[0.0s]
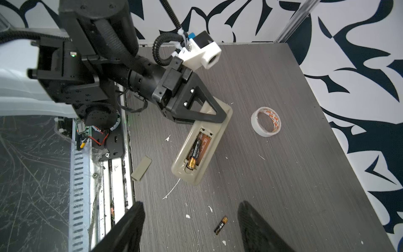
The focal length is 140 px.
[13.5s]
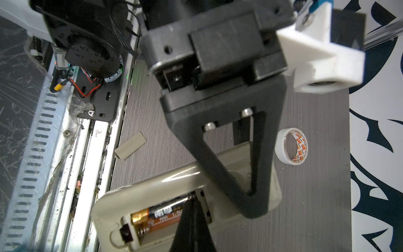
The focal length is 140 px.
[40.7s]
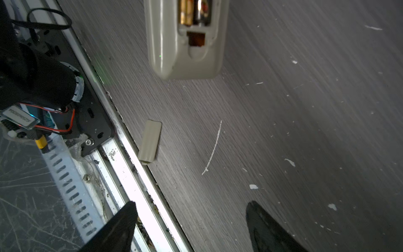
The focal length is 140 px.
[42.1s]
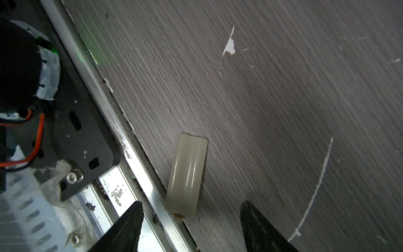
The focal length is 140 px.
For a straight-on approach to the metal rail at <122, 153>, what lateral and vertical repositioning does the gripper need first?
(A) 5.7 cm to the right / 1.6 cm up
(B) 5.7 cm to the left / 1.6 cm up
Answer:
(B) 5.7 cm to the left / 1.6 cm up
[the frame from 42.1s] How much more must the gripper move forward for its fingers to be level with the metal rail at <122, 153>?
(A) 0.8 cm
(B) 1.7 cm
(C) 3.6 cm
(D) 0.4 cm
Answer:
(C) 3.6 cm
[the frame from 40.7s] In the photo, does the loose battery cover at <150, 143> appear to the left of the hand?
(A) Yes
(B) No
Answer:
(A) Yes
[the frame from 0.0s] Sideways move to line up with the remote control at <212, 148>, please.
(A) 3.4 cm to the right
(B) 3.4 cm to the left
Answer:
(A) 3.4 cm to the right
